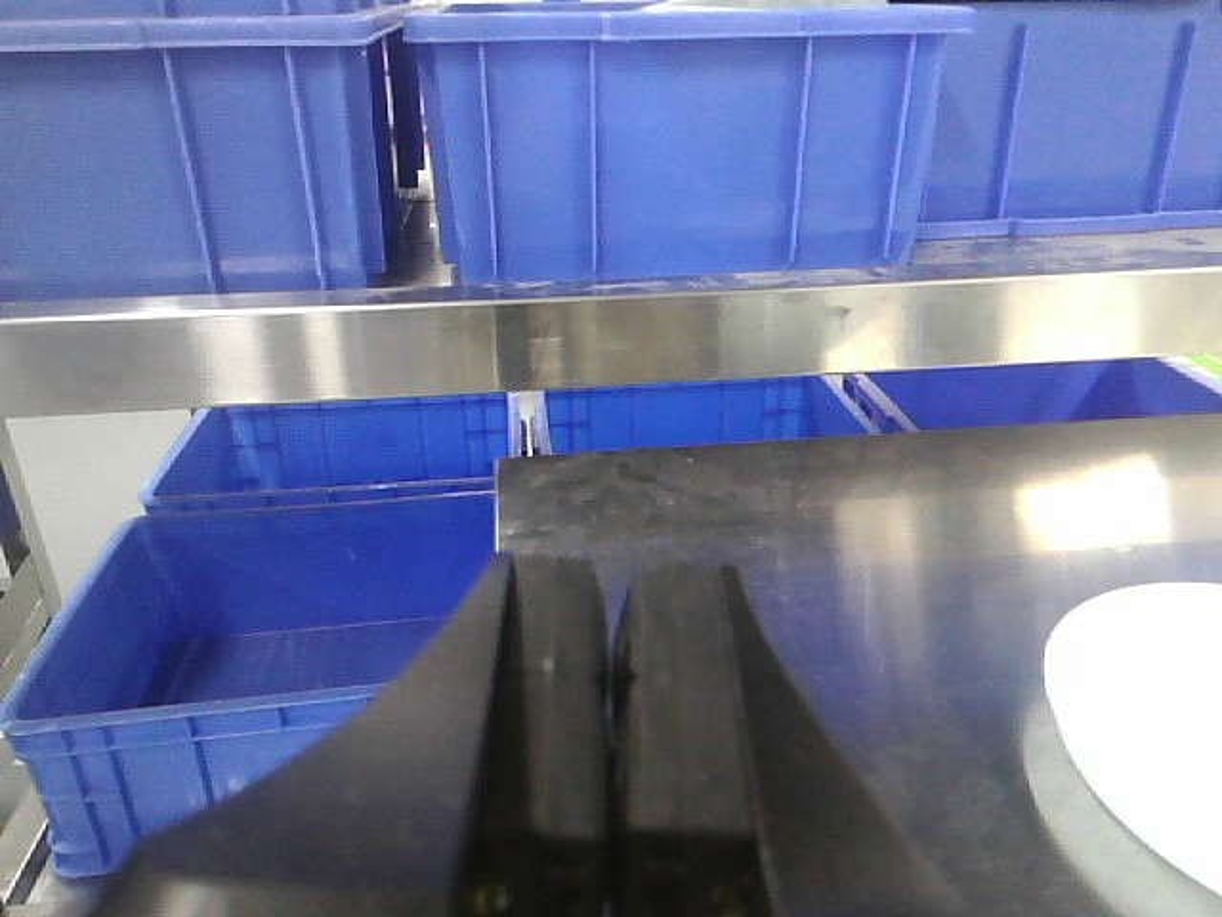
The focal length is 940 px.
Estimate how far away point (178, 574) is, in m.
1.098
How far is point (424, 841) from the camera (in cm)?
6.2
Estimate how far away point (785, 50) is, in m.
0.587
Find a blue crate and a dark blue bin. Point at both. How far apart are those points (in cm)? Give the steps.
Blue crate: pixel (707, 142), depth ~ 61.4 cm
Dark blue bin: pixel (1079, 113), depth ~ 72.8 cm
Gap in the image plane ~ 30.6 cm
Depth gap = 72.8 - 61.4 = 11.4 cm
Straight-line distance = sqrt(gap in the image plane**2 + depth gap**2) = sqrt(30.6**2 + 11.4**2) = 32.7 cm
